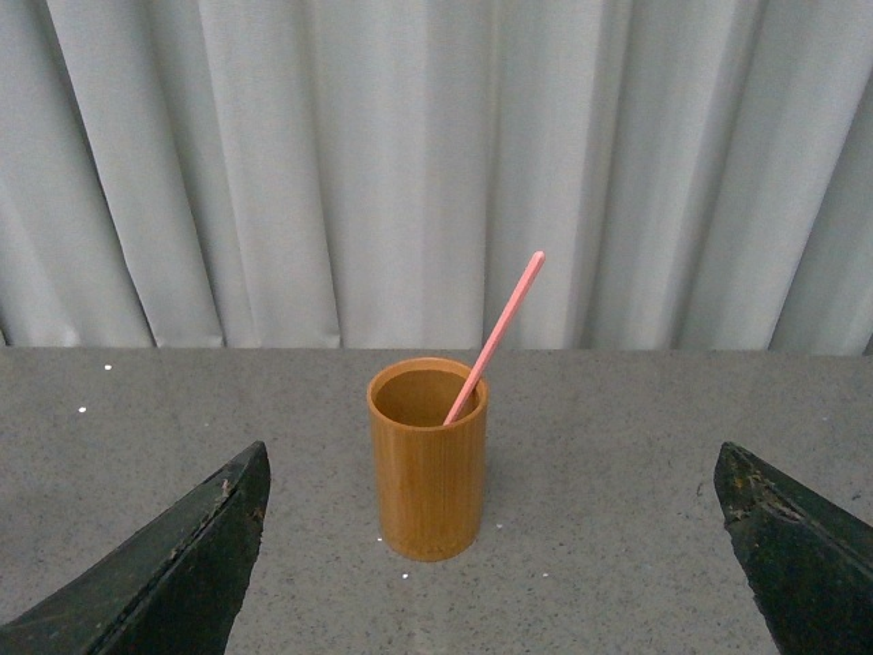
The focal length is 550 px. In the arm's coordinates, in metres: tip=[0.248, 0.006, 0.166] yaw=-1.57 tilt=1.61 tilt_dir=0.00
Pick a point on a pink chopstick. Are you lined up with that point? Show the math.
Pink chopstick: at (535, 265)
Going straight down, the gripper lands: below the picture
Gap right in the picture: about 0.055 m
Gap up in the picture: about 0.260 m
Picture right, in the arm's axes = (cos(yaw), sin(yaw)) = (cos(-1.57), sin(-1.57)) = (0.001, -1.000)
Picture up, in the arm's axes = (-sin(yaw), cos(yaw)) = (1.000, 0.001)
Move = gap right * picture right + gap up * picture up = 0.055 * (0.001, -1.000) + 0.260 * (1.000, 0.001) = (0.260, -0.055) m
New position = tip + move = (0.248, 0.006) + (0.260, -0.055) = (0.508, -0.049) m
Distance to move = sqrt(0.260^2 + (-0.055)^2) = 0.266 m
Lined up (within 0.02 m)? 0.266 >= 0.02, so no
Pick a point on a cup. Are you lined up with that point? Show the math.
Cup: at (428, 460)
Going straight down, the gripper lands: below the picture
Gap right in the picture: about -0.018 m
Gap up in the picture: about 0.193 m
Picture right, in the arm's axes = (cos(yaw), sin(yaw)) = (cos(-1.57), sin(-1.57)) = (0.001, -1.000)
Picture up, in the arm's axes = (-sin(yaw), cos(yaw)) = (1.000, 0.001)
Move = gap right * picture right + gap up * picture up = -0.018 * (0.001, -1.000) + 0.193 * (1.000, 0.001) = (0.193, 0.018) m
New position = tip + move = (0.248, 0.006) + (0.193, 0.018) = (0.441, 0.024) m
Distance to move = sqrt(0.193^2 + 0.018^2) = 0.194 m
Lined up (within 0.02 m)? 0.194 >= 0.02, so no
